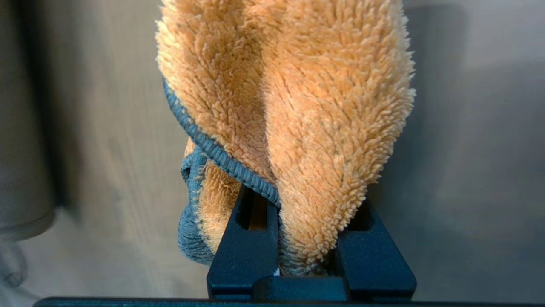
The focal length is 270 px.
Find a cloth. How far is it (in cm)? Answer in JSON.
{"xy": [298, 120], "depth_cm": 6.8}
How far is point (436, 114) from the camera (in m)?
0.083
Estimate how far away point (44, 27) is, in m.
0.168
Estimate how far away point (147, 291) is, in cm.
25.8
